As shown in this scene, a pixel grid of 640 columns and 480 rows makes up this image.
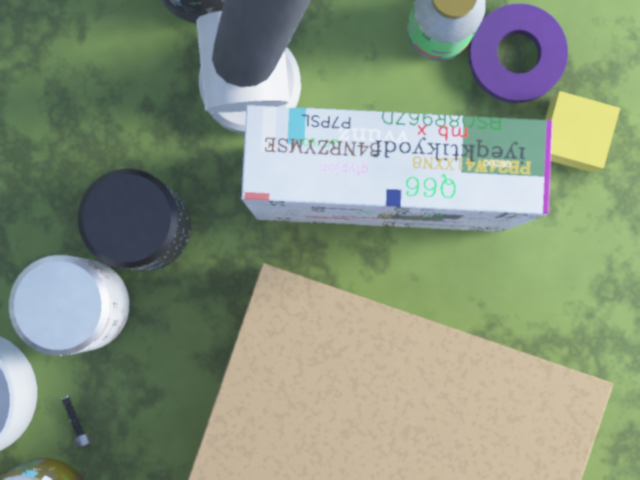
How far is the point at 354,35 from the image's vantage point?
3.980ft

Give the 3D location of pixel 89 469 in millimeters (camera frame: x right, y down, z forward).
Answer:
(-167, 167, 1202)

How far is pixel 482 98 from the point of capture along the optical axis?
121.1 centimetres

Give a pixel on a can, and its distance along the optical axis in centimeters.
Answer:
[133,221], 108.6 centimeters

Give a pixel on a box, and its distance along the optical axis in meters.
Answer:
[395, 168], 0.957 meters

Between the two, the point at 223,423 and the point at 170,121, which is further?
the point at 170,121

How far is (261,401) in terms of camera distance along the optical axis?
1114 mm

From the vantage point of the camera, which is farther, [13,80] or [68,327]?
[13,80]

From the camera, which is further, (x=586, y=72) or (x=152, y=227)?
(x=586, y=72)

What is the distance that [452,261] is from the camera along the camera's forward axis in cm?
120.7

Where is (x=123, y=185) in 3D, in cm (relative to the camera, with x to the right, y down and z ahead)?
(-12.9, -3.6, 108.7)

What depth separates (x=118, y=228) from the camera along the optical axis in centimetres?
108.6

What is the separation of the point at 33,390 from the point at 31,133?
0.187m

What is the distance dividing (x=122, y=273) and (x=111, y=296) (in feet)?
0.341

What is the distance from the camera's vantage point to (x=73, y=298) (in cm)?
108.4

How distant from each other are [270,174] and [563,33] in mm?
332

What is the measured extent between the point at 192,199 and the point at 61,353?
0.586ft

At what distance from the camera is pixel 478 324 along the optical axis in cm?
120.6

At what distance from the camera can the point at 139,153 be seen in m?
1.210
